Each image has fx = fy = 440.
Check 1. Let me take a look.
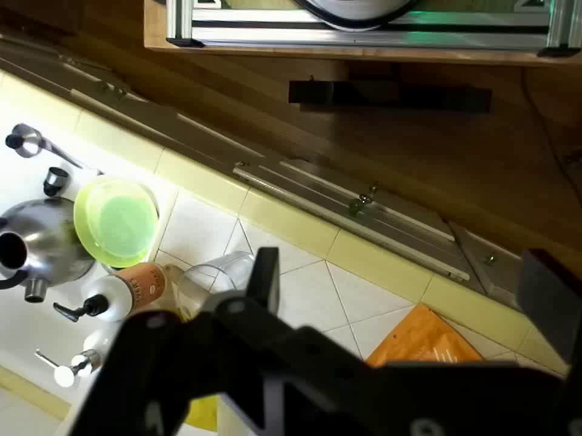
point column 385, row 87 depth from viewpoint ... 140 centimeters
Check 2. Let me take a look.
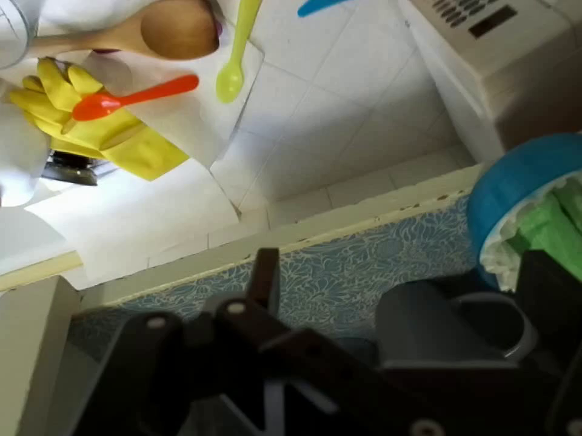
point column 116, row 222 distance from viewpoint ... 75 centimeters
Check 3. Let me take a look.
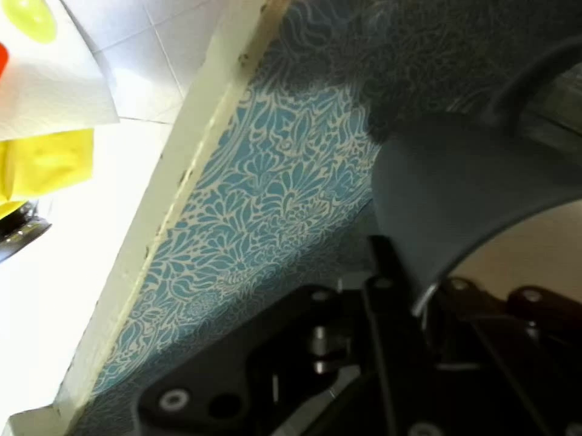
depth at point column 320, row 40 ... 18 centimeters
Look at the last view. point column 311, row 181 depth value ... 24 centimeters
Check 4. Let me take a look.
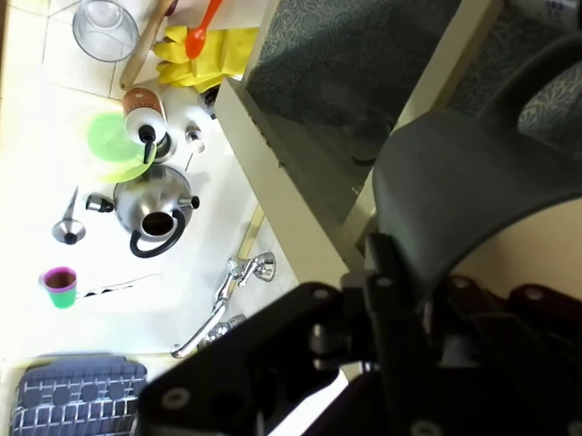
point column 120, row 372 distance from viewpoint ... 120 centimeters
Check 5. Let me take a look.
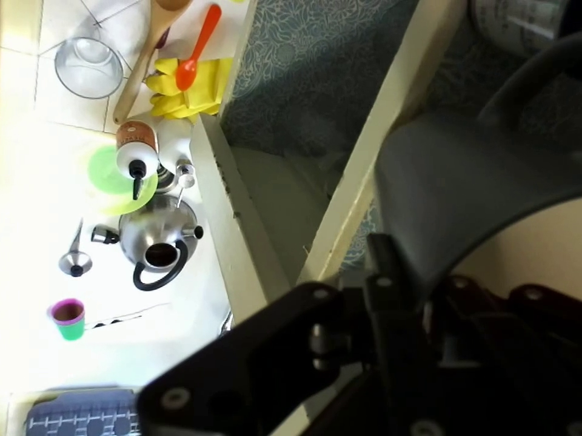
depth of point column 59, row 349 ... 124 centimeters
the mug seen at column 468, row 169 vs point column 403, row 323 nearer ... point column 403, row 323
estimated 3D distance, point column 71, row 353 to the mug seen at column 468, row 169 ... 135 centimeters
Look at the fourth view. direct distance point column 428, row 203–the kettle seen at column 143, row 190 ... 103 centimeters
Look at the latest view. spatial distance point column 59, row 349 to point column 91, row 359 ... 9 centimeters
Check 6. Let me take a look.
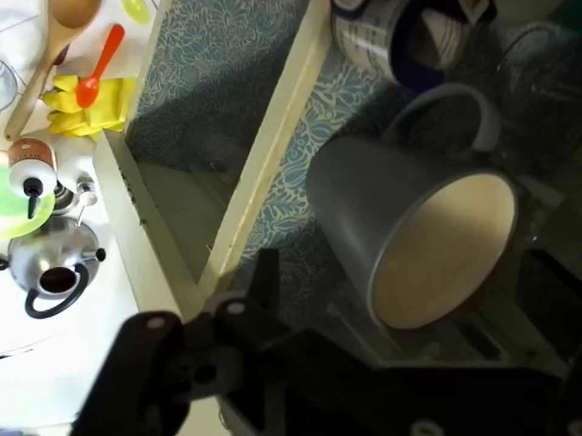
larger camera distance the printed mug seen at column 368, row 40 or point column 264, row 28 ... point column 264, row 28
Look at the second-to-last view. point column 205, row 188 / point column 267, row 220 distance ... 10 centimeters
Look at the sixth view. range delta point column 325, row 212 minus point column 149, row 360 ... 17 centimeters
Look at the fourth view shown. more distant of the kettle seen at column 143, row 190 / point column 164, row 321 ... point column 164, row 321
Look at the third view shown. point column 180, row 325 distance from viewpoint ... 25 centimeters
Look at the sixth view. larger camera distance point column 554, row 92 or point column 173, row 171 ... point column 173, row 171
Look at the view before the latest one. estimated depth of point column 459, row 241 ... 12 centimeters
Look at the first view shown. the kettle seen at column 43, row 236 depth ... 91 centimeters
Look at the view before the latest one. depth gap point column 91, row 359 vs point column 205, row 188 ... 85 centimeters
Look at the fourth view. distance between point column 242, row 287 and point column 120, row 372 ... 42 centimeters
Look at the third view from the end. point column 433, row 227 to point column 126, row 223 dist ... 106 centimeters
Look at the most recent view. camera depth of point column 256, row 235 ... 29 centimeters
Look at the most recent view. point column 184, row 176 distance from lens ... 56 centimeters
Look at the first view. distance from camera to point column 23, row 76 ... 78 centimeters
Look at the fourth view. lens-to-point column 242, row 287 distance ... 111 centimeters
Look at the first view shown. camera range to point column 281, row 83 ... 155 centimeters
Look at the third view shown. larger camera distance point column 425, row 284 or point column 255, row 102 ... point column 255, row 102
